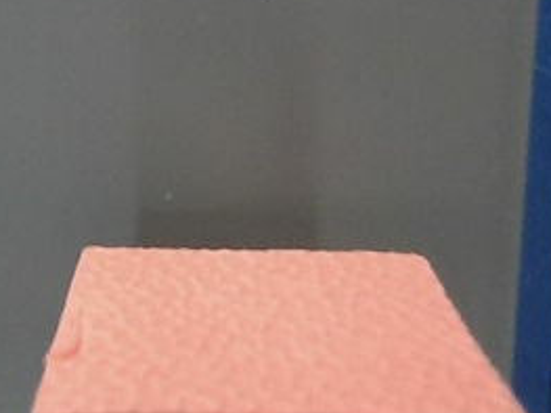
distance camera to the spot at (428,395): 12.2 cm
distance camera to the spot at (189,80): 18.2 cm
distance camera to the spot at (386,336): 13.6 cm
distance camera to the spot at (76,66): 18.0 cm
distance camera to the spot at (373,118): 18.4 cm
